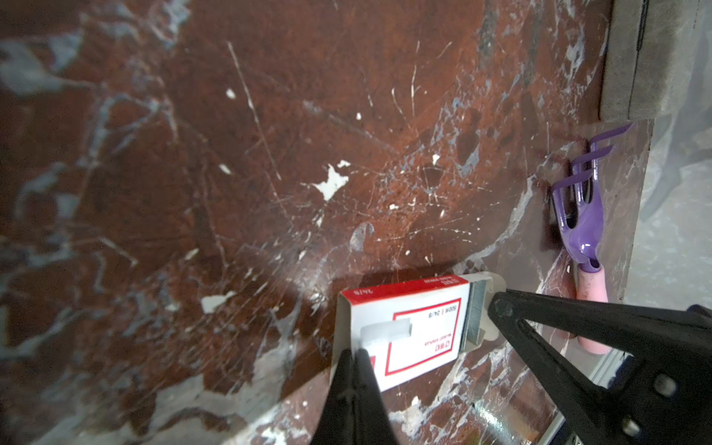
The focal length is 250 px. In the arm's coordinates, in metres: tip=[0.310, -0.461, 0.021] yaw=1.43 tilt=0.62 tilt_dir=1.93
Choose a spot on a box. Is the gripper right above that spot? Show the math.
Box: at (406, 322)
Spot straight below the gripper: (340, 350)
Offset right in the image ≈ 0.025 m
Offset up in the image ≈ 0.011 m
Image right, in the arm's axes = (cos(yaw), sin(yaw)) = (cos(1.43), sin(1.43)) = (0.140, 0.990)
Image up, in the arm's axes = (-sin(yaw), cos(yaw)) = (-0.990, 0.140)
Move = offset right × image right + offset up × image up = 0.025 × (0.140, 0.990) + 0.011 × (-0.990, 0.140) = (-0.007, 0.026) m
New position = tip + move = (0.310, -0.461) + (-0.007, 0.026) = (0.303, -0.435) m
Length of the move = √((-0.007)² + 0.026²) = 0.027 m
Lined up (within 0.02 m)? 0.027 ≥ 0.02, so no
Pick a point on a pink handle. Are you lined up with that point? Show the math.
Pink handle: at (592, 282)
Spot straight below the gripper: (340, 350)
Offset right in the image ≈ 0.240 m
Offset up in the image ≈ -0.020 m, after correcting for the viewing angle (in raw pixels, the point is above the landing spot)
Image right, in the arm's axes = (cos(yaw), sin(yaw)) = (cos(1.43), sin(1.43)) = (0.140, 0.990)
Image up, in the arm's axes = (-sin(yaw), cos(yaw)) = (-0.990, 0.140)
Move = offset right × image right + offset up × image up = 0.240 × (0.140, 0.990) + (-0.020) × (-0.990, 0.140) = (0.053, 0.235) m
New position = tip + move = (0.310, -0.461) + (0.053, 0.235) = (0.363, -0.226) m
Length of the move = √(0.053² + 0.235²) = 0.241 m
Lined up (within 0.02 m)? 0.241 ≥ 0.02, so no
